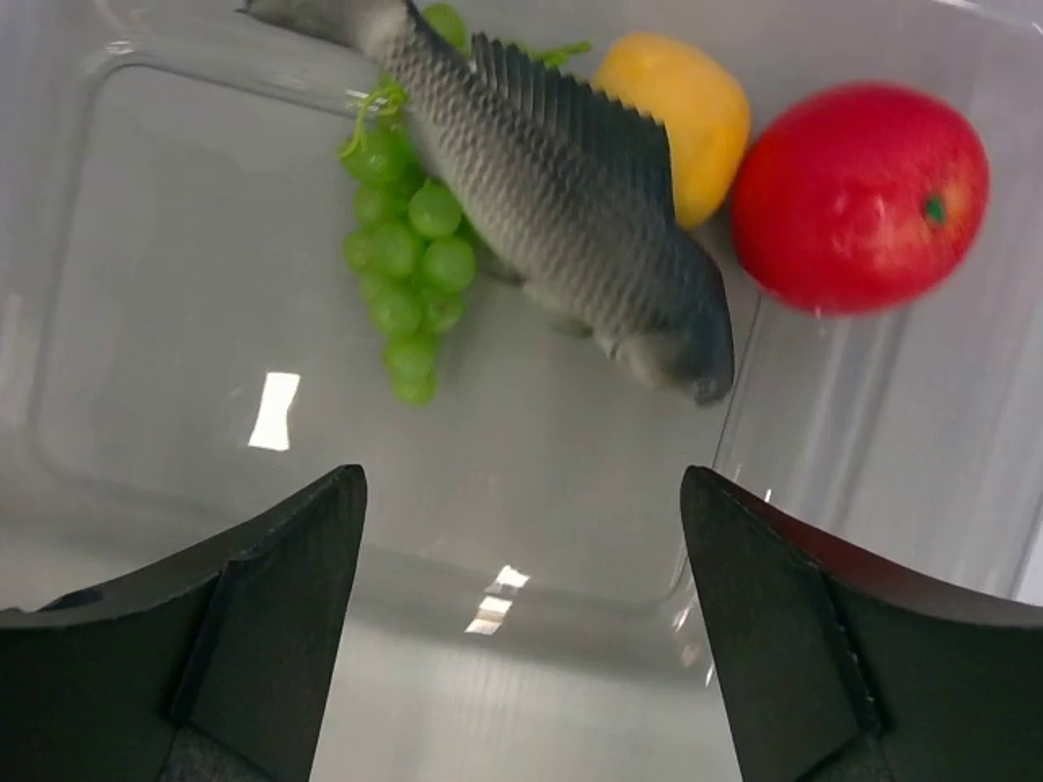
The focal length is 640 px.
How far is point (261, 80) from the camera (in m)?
0.26
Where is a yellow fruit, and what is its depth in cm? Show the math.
Position in the image: (657, 74)
Opposite edges: (636, 33), (729, 186)
Apparent size = sqrt((729 - 636)^2 + (186 - 33)^2) = 179 px
Actual size: about 5.9 cm
Depth = focal length * actual size / apparent size = 640 * 5.9 / 179 = 21.1 cm
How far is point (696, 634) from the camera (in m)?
0.29
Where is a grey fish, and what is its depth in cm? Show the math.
Position in the image: (556, 170)
Opposite edges: (468, 215), (593, 90)
Apparent size = sqrt((593 - 468)^2 + (215 - 90)^2) = 177 px
Actual size: about 5.4 cm
Depth = focal length * actual size / apparent size = 640 * 5.4 / 177 = 19.5 cm
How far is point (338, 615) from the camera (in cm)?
12.9
